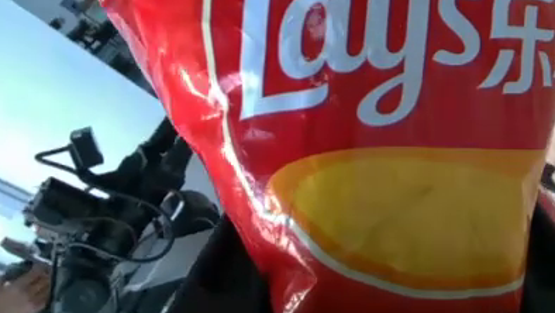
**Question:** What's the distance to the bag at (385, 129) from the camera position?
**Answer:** 6.5 cm

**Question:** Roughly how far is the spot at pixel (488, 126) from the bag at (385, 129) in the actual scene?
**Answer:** 1.6 cm

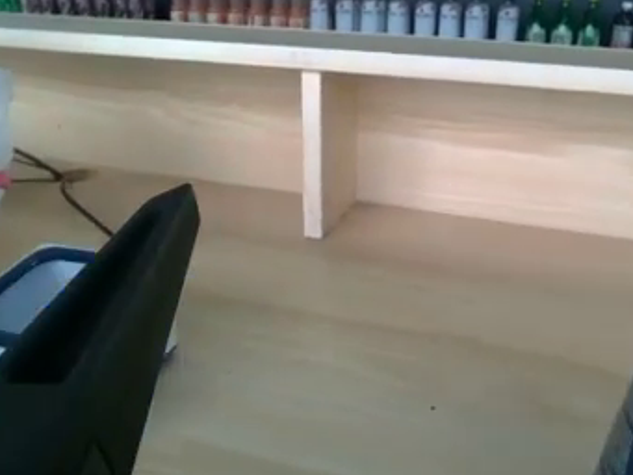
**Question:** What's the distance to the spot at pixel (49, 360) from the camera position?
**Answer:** 8.5 cm

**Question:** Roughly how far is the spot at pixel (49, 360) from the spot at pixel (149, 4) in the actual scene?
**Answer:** 199.8 cm

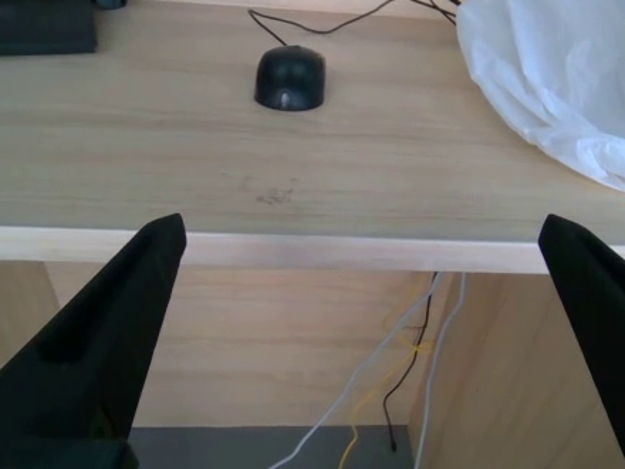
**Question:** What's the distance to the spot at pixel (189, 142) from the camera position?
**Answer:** 25.8 cm

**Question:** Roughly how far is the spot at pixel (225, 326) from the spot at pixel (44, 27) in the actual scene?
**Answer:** 56.6 cm

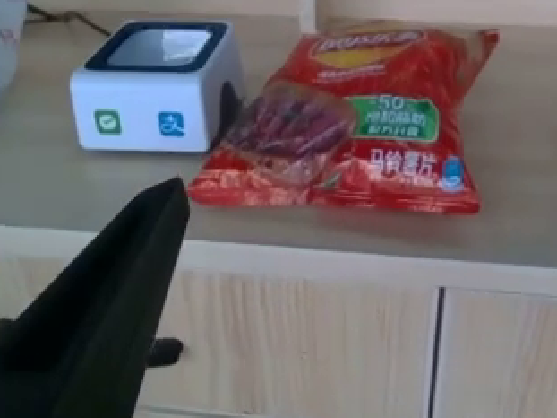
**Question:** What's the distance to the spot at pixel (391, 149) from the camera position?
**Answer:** 32.6 cm

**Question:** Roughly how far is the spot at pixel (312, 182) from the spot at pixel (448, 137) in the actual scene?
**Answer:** 8.3 cm

